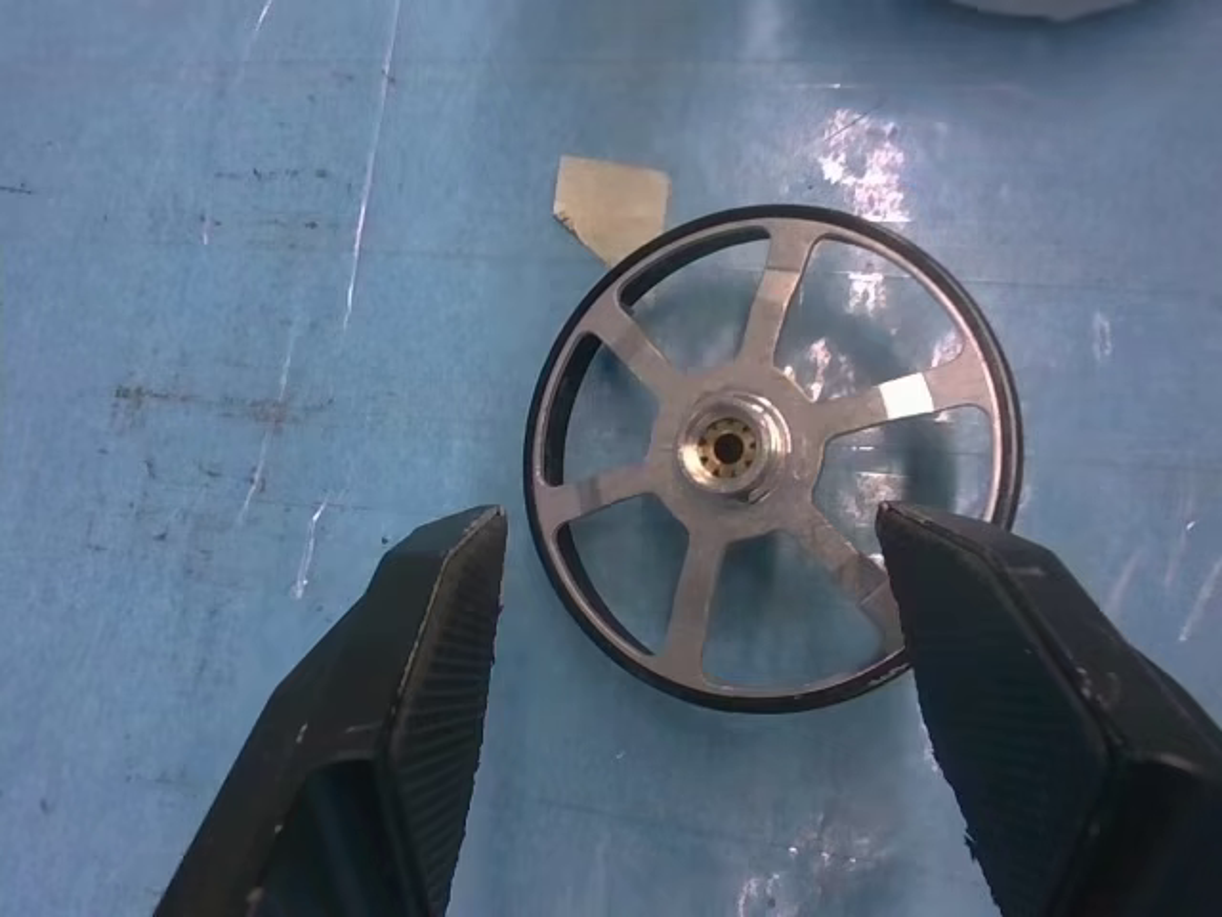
how wide would u say the small pale scrap located at <608, 201> is
Answer in mm.

Around 24mm, I'd say.

